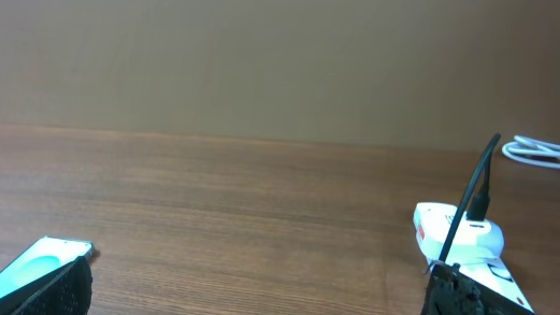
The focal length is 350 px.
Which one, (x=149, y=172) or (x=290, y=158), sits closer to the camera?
(x=149, y=172)

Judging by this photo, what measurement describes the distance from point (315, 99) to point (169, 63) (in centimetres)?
26.4

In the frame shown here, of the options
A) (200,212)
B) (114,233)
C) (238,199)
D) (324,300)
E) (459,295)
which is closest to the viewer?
(459,295)

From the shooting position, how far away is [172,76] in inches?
24.09

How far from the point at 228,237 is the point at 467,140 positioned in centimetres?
45.7

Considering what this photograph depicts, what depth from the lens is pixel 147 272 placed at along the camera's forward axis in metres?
0.34

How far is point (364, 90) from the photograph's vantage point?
594mm

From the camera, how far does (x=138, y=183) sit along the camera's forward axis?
0.49 meters

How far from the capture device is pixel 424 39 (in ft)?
1.80

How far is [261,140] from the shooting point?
64.7 cm

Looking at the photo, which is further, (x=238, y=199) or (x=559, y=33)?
(x=559, y=33)

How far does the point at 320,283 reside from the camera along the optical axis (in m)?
0.34

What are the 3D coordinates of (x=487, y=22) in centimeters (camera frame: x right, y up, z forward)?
(30.8, 20.2, 53.0)

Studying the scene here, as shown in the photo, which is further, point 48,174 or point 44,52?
point 44,52

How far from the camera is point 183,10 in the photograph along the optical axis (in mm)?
558

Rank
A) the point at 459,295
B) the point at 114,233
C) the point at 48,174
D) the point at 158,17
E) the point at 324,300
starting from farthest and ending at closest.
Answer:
the point at 158,17 > the point at 48,174 > the point at 114,233 > the point at 324,300 > the point at 459,295

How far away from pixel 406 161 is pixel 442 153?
0.265 ft

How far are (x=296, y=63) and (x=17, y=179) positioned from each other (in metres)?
0.47

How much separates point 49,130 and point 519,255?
0.78m

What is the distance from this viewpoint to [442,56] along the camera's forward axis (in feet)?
1.83

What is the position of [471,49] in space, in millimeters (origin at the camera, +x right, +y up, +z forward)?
(294, 166, 550)

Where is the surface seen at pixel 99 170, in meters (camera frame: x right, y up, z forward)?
(-0.281, -0.020, 0.525)

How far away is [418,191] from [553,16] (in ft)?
1.06
